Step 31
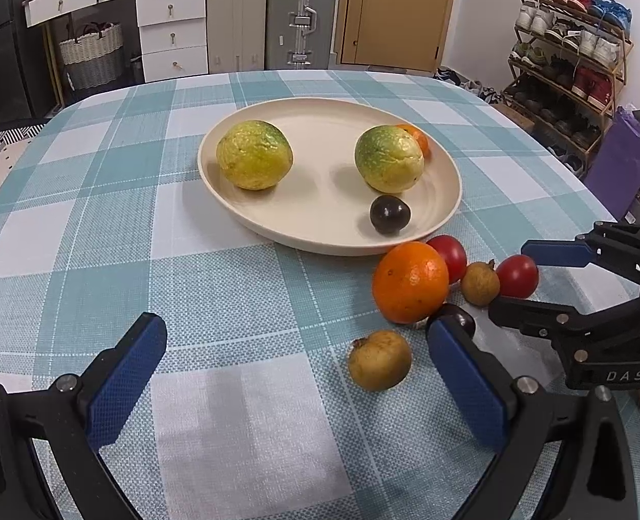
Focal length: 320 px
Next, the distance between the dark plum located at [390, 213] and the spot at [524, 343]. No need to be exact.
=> about 13 centimetres
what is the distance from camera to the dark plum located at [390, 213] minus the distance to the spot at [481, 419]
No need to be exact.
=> about 15 centimetres
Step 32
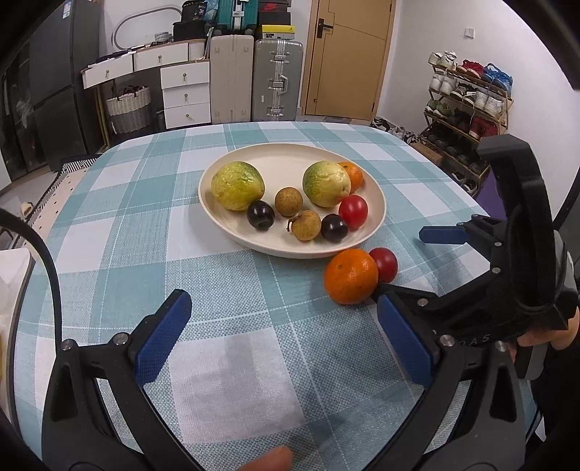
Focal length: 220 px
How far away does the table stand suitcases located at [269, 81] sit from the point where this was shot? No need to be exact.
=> about 144 centimetres
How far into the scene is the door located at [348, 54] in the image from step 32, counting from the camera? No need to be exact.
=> about 180 centimetres
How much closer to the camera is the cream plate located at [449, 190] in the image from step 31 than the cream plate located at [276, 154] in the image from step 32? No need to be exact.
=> 9 centimetres
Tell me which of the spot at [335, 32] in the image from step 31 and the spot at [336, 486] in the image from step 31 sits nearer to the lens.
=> the spot at [336, 486] in the image from step 31
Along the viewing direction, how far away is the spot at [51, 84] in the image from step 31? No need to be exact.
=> about 117 centimetres
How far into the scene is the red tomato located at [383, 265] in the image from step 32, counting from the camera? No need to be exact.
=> about 18 centimetres
